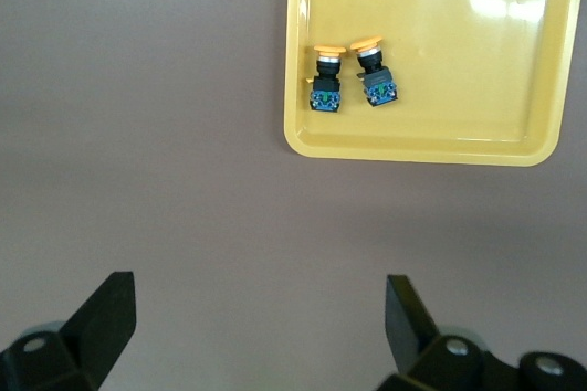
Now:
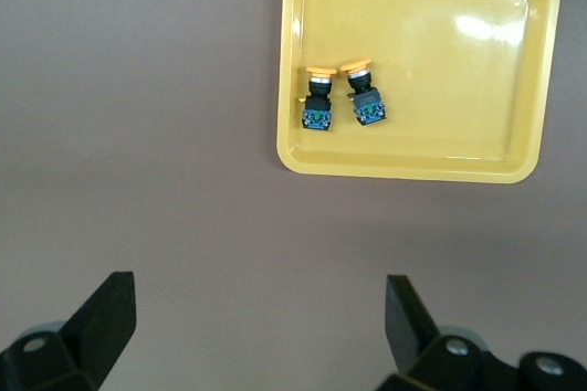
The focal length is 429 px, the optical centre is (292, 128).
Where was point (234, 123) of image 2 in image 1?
[240, 105]
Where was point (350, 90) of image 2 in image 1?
[360, 69]
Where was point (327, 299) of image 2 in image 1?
[337, 285]
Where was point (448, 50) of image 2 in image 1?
[463, 26]
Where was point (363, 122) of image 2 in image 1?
[373, 103]
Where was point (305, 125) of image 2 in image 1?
[313, 107]
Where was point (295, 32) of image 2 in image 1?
[302, 9]
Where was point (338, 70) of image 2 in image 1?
[348, 48]
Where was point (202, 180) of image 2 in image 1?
[208, 164]
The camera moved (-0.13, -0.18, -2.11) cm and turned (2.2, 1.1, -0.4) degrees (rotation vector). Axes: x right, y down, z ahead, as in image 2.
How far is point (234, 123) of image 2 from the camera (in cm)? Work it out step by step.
In image 1: (240, 105)
Lens distortion: small
Corrected for the turn = (240, 105) rotated by (-2.2, -1.1, 0.4) degrees = (232, 121)
Disparity in x = 232 − 234 = -2 px, too small to triangulate
Depth by eye ≈ 57.4 cm
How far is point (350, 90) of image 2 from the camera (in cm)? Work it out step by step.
In image 1: (360, 69)
Lens distortion: small
Corrected for the turn = (360, 69) rotated by (-2.2, -1.1, 0.4) degrees = (352, 86)
Disparity in y = 86 − 90 = -4 px, too small to triangulate
Depth by eye ≈ 56.2 cm
